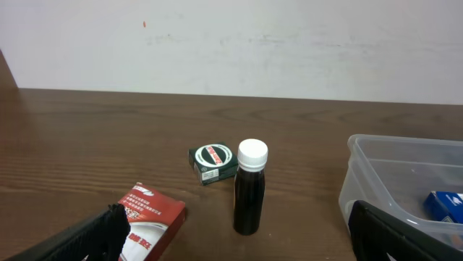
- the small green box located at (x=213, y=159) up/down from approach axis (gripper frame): 0.12 m down
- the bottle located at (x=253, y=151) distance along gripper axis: 0.13 m
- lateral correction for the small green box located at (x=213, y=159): 0.03 m to the left
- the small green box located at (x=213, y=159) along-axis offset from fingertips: 0.23 m
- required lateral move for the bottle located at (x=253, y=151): Right
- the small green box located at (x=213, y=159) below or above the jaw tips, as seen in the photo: Above
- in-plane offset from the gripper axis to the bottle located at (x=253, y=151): 0.02 m to the right; 0.05 m down
